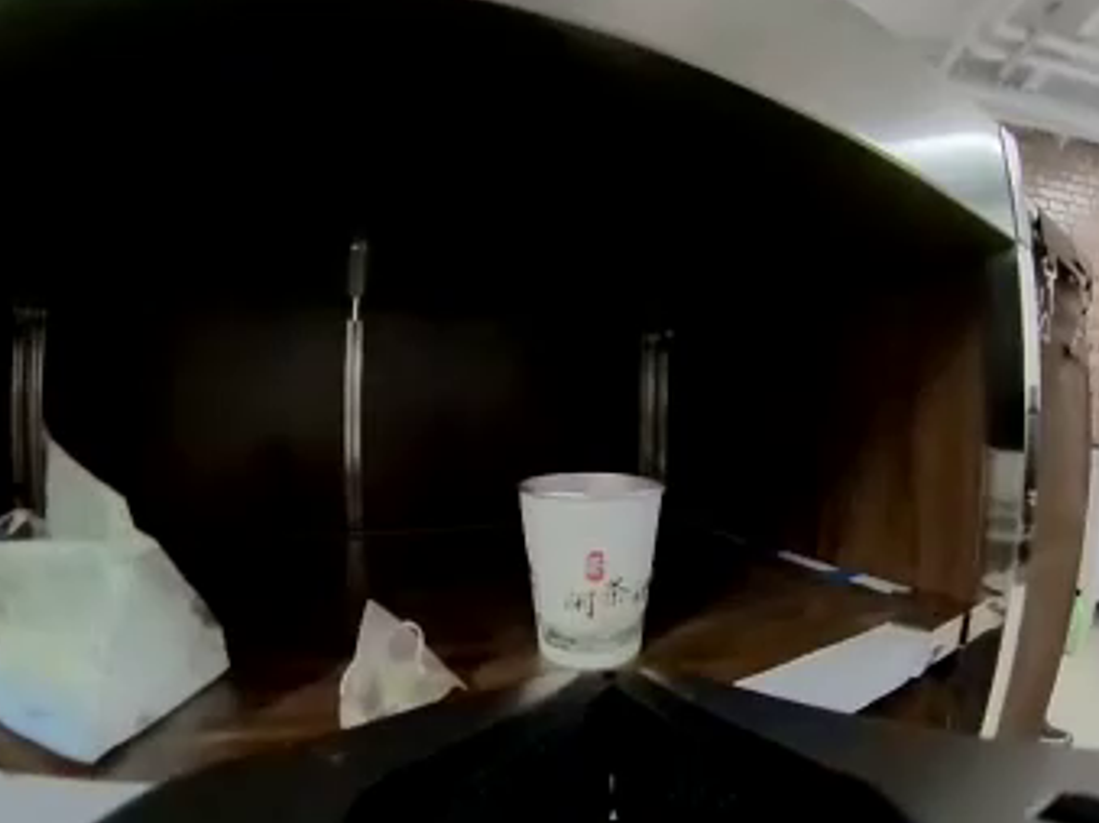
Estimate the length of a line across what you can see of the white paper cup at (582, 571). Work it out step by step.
Physical span ~ 5.3 cm
Edges: (530, 571), (649, 571)
Span in the image = 649 - 530 = 119 px
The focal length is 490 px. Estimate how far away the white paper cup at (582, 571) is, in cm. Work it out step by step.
Distance from the camera = focal length * physical span / span in the image = 490 * 5.3 / 119 = 21.8 cm
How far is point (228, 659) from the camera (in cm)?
19.8
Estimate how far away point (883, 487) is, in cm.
31.2
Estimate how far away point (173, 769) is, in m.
0.128
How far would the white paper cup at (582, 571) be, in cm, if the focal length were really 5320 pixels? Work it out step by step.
Distance from the camera = focal length * physical span / span in the image = 5320 * 5.3 / 119 = 236.9 cm
